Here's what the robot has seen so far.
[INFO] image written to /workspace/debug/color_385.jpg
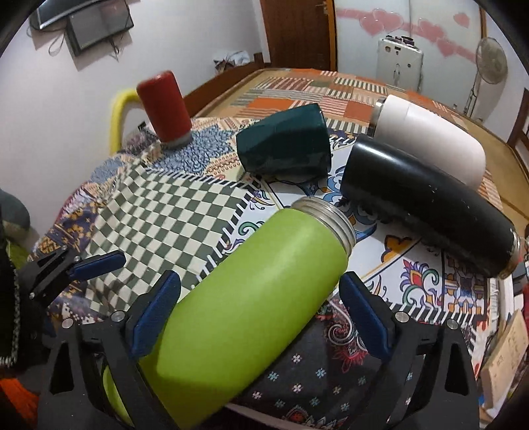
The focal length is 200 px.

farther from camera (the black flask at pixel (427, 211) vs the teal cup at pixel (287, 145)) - the teal cup
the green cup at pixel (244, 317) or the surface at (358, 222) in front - the green cup at pixel (244, 317)
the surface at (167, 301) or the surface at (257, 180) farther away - the surface at (257, 180)
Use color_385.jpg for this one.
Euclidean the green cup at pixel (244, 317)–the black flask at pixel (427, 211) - 0.145 metres
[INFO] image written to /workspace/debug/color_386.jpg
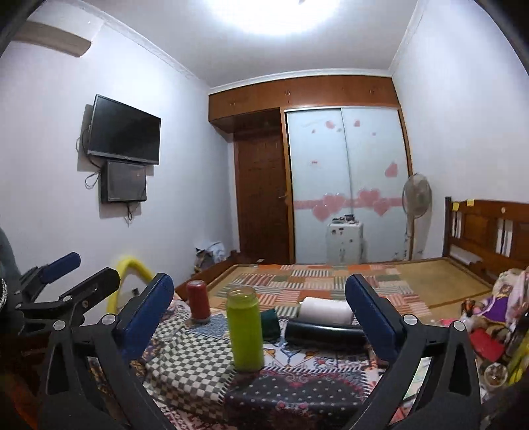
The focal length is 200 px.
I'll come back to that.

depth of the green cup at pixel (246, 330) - 0.318 metres
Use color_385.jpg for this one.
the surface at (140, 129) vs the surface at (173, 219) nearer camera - the surface at (173, 219)
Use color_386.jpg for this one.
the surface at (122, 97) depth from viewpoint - 1.117 metres
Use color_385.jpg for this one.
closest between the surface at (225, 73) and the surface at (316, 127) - the surface at (316, 127)
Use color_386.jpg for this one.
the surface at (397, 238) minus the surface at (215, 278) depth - 0.611 metres
